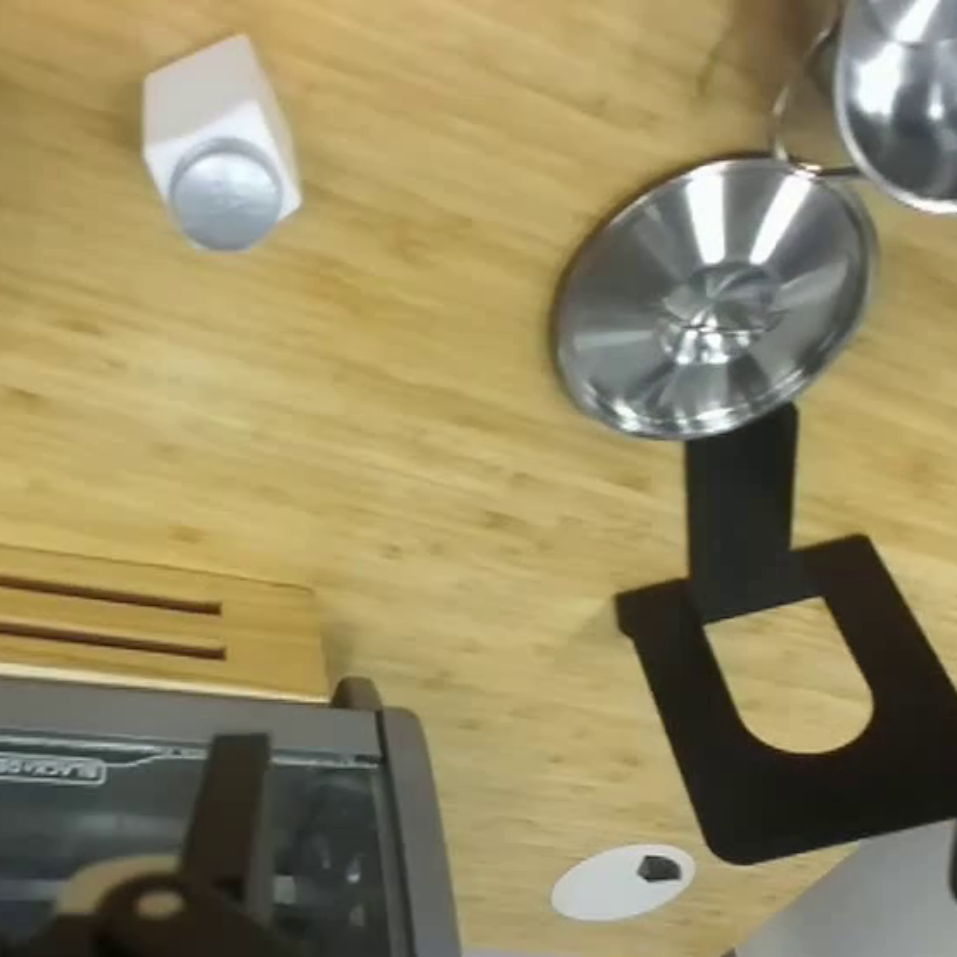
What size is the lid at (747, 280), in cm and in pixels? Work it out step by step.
Actual size ≈ 12.4 cm
Endpoints: (560, 374), (869, 220)
Apparent size = sqrt((869 - 560)^2 + (374 - 220)^2) = 345 px
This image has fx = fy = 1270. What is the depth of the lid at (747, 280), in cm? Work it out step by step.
Distance = focal length * actual size / apparent size = 1270 * 12.4 / 345 = 45.6 cm
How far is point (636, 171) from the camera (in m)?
0.436
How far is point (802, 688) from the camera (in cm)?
69.9
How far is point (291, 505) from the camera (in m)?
0.538
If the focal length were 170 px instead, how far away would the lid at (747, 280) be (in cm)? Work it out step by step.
Distance = focal length * actual size / apparent size = 170 * 12.4 / 345 = 6.1 cm
